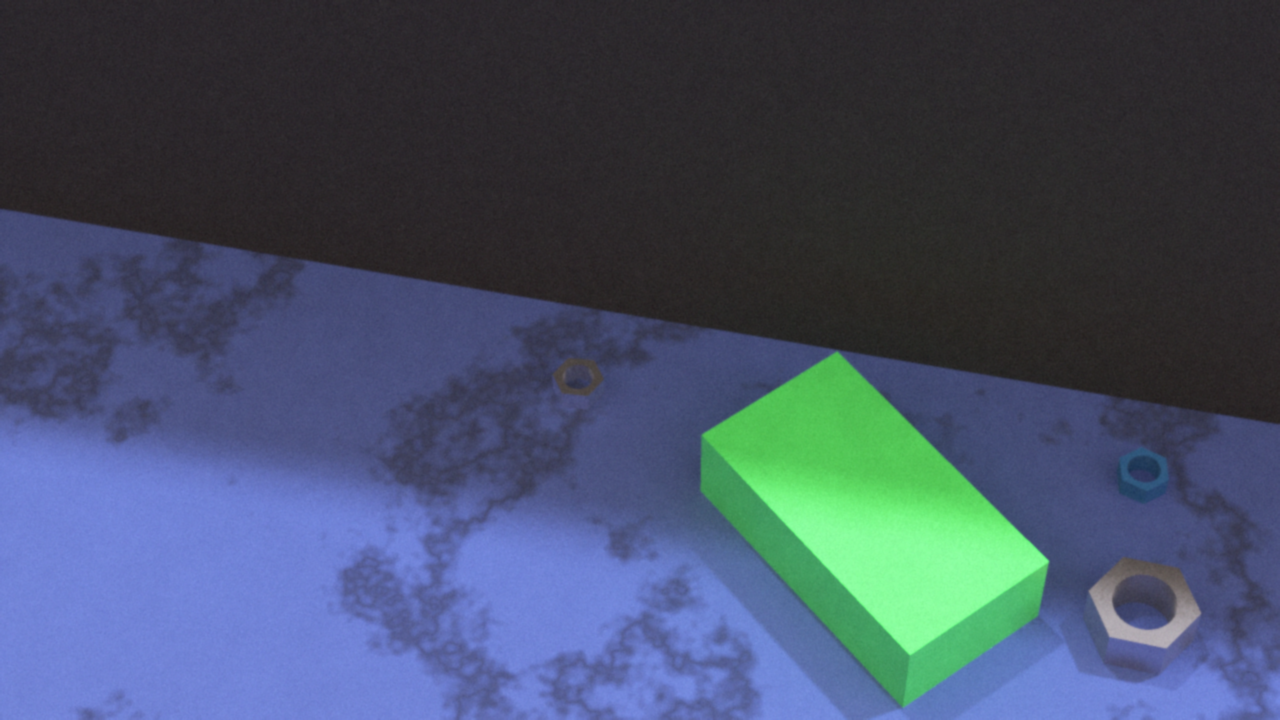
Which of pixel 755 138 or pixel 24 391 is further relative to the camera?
pixel 24 391

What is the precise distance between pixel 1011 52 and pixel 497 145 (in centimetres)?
11.2

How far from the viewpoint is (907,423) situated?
1.856 feet

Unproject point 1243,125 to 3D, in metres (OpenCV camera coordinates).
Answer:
(0.113, -0.044, 0.523)

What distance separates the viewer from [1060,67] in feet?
1.710

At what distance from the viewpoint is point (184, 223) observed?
2.026ft

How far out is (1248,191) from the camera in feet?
1.760

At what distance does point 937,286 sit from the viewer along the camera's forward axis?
0.578 metres

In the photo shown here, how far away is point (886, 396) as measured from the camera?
595 mm

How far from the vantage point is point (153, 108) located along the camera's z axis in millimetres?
589

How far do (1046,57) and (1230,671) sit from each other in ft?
0.423

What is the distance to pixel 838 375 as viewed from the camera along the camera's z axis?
1.881 ft

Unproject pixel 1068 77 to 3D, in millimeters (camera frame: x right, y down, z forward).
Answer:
(80, -53, 523)

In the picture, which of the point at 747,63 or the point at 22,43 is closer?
the point at 747,63

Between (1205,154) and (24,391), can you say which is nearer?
(1205,154)

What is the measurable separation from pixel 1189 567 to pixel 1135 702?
0.114ft

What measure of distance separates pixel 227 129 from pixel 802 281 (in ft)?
0.410

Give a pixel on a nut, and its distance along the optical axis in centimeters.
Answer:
(574, 373), 59.6 centimeters
